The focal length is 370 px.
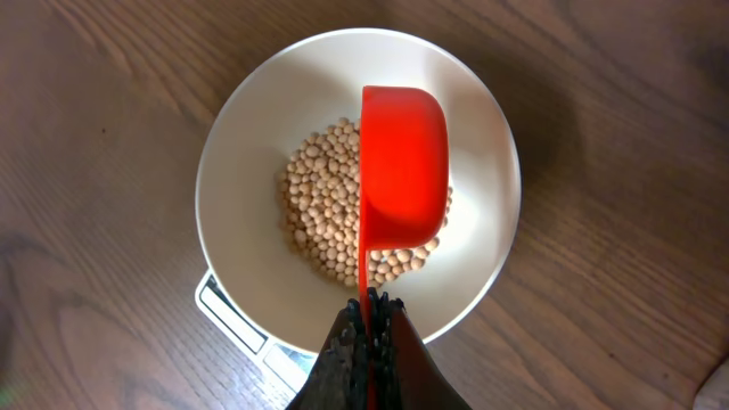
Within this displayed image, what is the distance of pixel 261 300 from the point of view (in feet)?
0.67

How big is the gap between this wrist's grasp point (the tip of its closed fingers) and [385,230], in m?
0.03

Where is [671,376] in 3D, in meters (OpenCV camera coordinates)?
(0.194, 0.108, 0.228)

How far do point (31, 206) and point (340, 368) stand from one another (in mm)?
446

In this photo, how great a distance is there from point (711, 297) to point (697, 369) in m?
0.04

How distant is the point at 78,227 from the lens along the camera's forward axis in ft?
1.16

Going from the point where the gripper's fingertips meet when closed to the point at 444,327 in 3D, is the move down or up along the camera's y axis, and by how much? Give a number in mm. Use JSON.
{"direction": "down", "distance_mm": 21}

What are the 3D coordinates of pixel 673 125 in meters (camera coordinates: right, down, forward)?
(0.208, -0.051, 0.243)

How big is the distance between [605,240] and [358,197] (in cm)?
16.8

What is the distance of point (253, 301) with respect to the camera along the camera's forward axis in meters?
0.20

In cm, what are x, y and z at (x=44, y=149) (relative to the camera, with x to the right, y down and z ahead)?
(-32.2, -5.4, 37.3)

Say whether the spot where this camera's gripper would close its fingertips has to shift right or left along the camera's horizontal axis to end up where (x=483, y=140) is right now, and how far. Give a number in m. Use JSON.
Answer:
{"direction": "right", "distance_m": 0.063}

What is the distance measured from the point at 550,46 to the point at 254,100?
0.21 meters

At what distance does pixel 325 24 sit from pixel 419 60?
15.6 cm

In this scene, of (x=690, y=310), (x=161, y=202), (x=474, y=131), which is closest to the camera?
(x=474, y=131)

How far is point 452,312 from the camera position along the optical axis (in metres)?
0.17

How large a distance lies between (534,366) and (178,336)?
0.28 metres

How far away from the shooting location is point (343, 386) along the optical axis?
63 millimetres

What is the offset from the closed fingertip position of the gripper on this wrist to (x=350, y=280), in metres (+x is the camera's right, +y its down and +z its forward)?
(-0.007, 0.016, 0.145)

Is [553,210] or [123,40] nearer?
[553,210]

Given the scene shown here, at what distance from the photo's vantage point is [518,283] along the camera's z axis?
255 mm

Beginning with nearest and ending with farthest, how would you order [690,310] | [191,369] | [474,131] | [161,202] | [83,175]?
[474,131], [690,310], [191,369], [161,202], [83,175]

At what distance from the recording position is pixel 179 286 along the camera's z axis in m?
0.32

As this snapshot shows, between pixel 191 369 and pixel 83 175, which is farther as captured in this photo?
pixel 83 175

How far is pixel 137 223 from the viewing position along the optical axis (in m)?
0.34

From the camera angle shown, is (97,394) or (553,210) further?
(97,394)

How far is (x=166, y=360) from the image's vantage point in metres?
0.31
